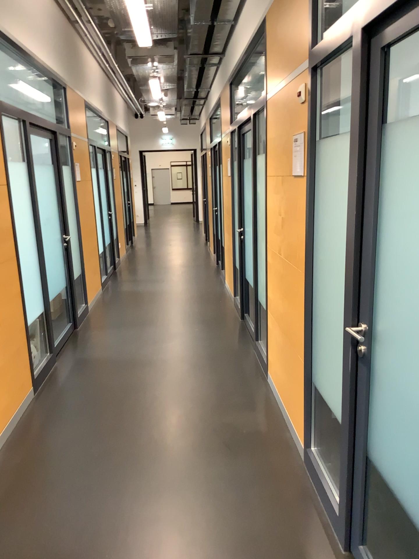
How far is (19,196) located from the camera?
3625 millimetres

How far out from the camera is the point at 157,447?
280 centimetres

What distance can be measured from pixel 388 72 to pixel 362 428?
1.88 m

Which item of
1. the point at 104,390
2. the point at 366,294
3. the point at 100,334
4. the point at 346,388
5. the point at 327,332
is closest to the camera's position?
the point at 366,294

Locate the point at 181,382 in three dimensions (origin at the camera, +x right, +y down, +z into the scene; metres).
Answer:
(-0.22, 0.86, 3.66)

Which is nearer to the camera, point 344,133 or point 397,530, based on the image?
point 344,133

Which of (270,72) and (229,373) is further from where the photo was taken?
(229,373)

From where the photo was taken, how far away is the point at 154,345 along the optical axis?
4461 millimetres

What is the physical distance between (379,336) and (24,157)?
3.25 meters

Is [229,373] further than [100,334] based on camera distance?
No

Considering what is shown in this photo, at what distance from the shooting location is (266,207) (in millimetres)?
2979

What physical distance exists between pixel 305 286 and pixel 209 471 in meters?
1.15

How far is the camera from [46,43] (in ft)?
14.3

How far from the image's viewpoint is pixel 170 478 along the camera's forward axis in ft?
8.22

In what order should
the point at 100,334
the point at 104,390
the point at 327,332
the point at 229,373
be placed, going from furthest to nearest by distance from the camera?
the point at 100,334 > the point at 229,373 > the point at 104,390 > the point at 327,332

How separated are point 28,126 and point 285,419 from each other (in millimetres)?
3122

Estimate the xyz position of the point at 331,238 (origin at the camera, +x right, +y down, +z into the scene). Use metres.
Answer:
(0.52, -0.15, 1.96)

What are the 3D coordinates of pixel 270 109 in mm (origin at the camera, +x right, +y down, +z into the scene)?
(364, -964, 2725)

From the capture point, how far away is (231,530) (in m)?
2.13

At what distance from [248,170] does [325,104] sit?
8.54 ft

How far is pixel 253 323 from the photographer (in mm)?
4875

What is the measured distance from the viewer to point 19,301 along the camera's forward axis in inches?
130

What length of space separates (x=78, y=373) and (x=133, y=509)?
70.1 inches
